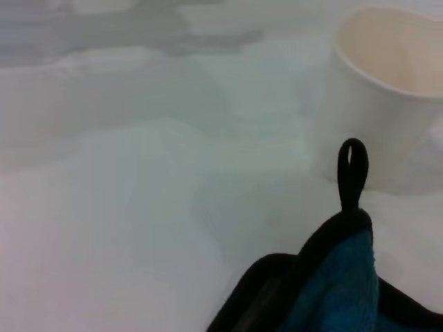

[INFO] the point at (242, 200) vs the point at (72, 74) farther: The point at (72, 74)
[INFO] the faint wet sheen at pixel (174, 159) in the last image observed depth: 0.26 m
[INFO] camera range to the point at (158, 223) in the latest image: 0.24 m
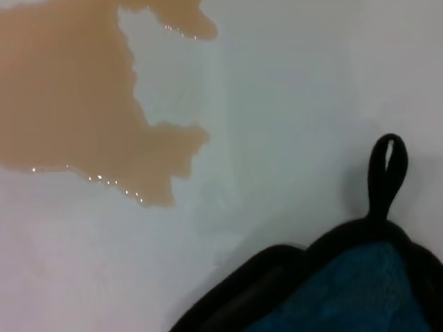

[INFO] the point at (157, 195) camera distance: 0.19 m
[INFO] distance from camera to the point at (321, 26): 0.20 m
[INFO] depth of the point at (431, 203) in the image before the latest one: 0.26 m
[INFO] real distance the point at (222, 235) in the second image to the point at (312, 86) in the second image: 0.08 m
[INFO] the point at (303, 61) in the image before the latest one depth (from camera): 0.32 m
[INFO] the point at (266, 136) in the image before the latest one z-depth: 0.28 m
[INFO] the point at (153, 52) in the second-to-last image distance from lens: 0.32 m
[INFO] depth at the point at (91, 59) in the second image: 0.20 m
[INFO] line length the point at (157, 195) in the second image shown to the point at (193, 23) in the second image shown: 0.09 m
